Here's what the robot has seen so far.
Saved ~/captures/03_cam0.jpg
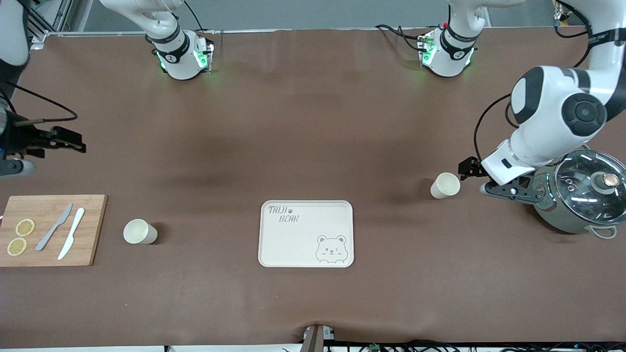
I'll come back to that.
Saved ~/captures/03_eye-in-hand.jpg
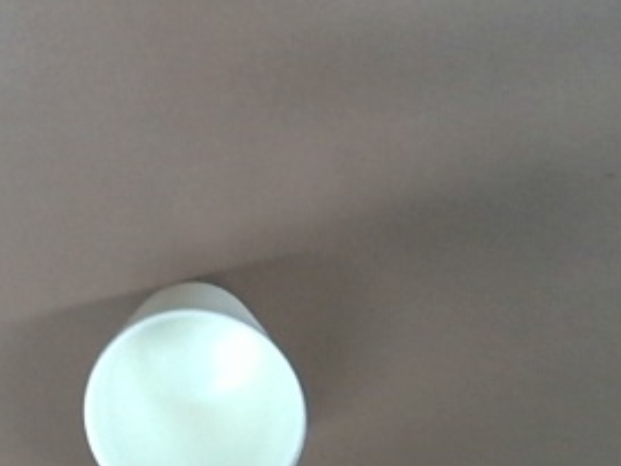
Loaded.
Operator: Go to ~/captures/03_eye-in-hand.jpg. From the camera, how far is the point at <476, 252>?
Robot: approx. 40.4 cm
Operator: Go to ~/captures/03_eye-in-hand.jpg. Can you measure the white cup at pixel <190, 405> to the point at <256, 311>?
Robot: approx. 5.0 cm
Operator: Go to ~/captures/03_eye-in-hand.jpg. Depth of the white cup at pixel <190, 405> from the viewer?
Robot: approx. 38.6 cm
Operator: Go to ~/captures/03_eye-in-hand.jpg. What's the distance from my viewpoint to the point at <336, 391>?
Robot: approx. 40.5 cm
